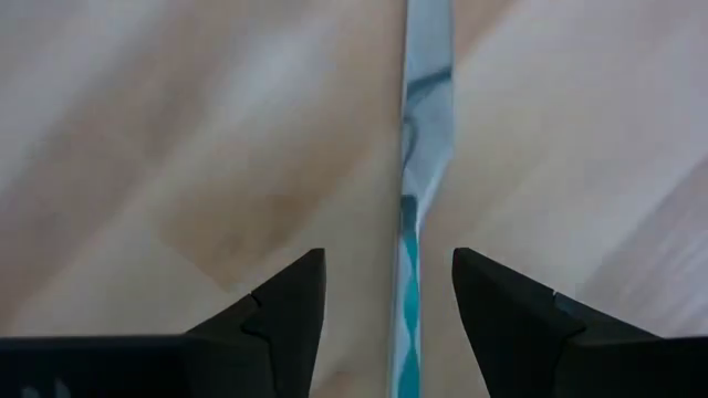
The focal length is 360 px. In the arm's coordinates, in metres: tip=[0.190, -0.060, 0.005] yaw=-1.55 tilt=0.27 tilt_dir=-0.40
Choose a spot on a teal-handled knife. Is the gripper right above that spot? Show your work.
Teal-handled knife: at (424, 189)
Where the gripper would land: (382, 253)
Offset right in the image ≈ 0.014 m
Offset up in the image ≈ 0.022 m
Image right, in the arm's axes = (cos(yaw), sin(yaw)) = (cos(-1.55), sin(-1.55)) = (0.021, -1.000)
Image up, in the arm's axes = (-sin(yaw), cos(yaw)) = (1.000, 0.021)
Move = offset right · image right + offset up · image up = 0.014 · (0.021, -1.000) + 0.022 · (1.000, 0.021) = (0.022, -0.014) m
New position = tip + move = (0.190, -0.060) + (0.022, -0.014) = (0.212, -0.074) m
Length of the move = √(0.022² + (-0.014)²) = 0.026 m
Lined up (within 0.02 m)? 0.026 ≥ 0.02, so no
